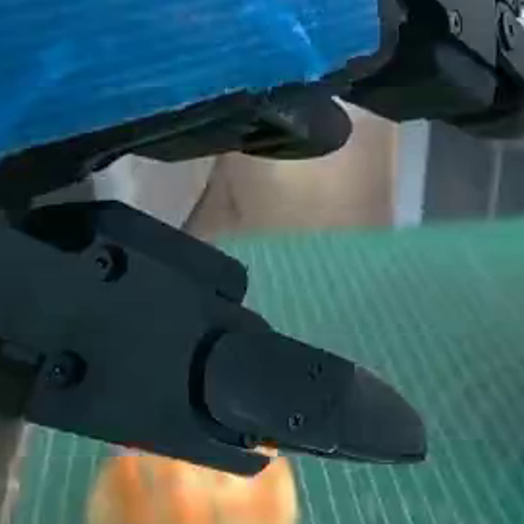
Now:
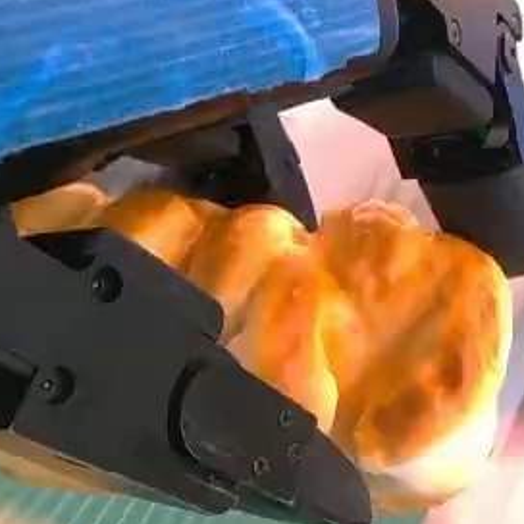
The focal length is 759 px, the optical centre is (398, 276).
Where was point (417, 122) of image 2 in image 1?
moved
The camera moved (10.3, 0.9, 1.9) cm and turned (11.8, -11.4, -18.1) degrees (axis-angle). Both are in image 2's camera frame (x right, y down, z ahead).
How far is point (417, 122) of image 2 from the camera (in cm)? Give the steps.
In image 1: it moved, so can't triangulate
Estimated depth ≈ 14.2 cm
